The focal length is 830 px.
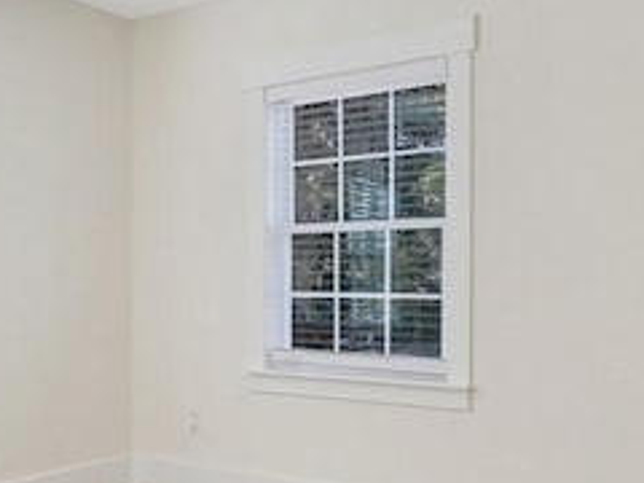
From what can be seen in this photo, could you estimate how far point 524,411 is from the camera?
351 centimetres

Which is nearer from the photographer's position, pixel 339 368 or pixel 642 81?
pixel 642 81

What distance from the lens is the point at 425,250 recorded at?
3822 millimetres

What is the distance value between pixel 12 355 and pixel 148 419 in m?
0.96

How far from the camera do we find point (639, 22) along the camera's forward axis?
3.40m

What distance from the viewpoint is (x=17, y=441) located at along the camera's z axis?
3.78 metres

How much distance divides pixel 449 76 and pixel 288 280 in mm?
1222

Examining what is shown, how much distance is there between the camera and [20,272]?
385 centimetres

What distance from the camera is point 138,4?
4.37m

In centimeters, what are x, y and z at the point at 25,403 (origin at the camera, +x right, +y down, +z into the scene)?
(-145, 79, 384)

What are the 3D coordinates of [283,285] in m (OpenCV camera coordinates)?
(-0.21, 0.23, 4.18)

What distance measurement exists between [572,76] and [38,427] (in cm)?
284

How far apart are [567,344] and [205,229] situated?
6.07 feet

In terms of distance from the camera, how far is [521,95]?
3.60m

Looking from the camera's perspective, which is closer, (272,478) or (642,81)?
(642,81)

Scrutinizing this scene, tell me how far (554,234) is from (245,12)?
1879 millimetres

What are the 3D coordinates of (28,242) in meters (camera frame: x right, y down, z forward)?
(-1.45, 0.01, 3.90)

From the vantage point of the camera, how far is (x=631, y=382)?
11.0ft

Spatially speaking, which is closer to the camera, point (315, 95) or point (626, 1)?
point (626, 1)

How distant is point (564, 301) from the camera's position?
3477 millimetres

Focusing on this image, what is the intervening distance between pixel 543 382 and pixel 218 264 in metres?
1.67
